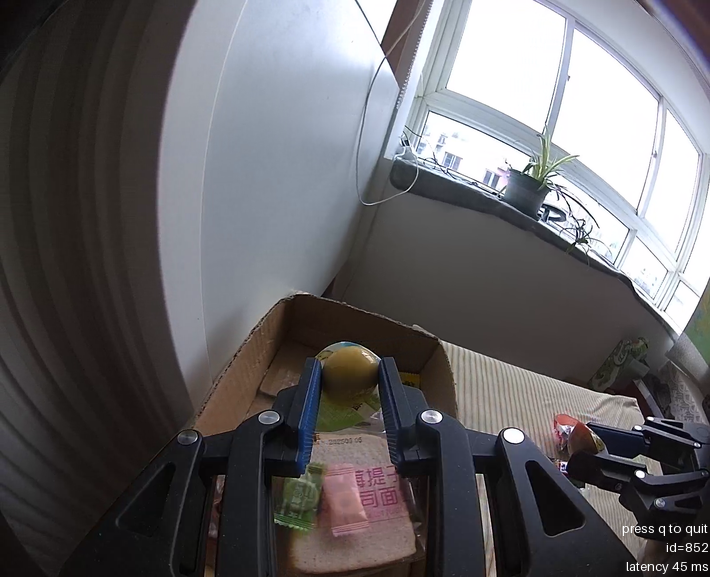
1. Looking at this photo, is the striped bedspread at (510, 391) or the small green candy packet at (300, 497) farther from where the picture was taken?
The striped bedspread is the farther one.
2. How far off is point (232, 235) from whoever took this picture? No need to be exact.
191 millimetres.
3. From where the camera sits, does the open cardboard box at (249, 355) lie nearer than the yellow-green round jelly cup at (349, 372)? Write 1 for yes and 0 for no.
0
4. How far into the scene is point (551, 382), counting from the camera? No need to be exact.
Roughly 347 millimetres from the viewpoint.
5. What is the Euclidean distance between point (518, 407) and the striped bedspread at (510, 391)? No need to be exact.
Approximately 29 millimetres.
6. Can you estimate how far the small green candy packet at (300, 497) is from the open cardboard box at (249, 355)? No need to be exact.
That's roughly 113 millimetres.
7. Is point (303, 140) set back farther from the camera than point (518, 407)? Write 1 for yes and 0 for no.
0
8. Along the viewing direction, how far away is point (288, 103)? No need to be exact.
It's about 177 millimetres away.
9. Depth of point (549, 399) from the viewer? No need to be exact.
Point (549, 399) sits about 312 millimetres away.
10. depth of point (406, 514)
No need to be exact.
130 millimetres.
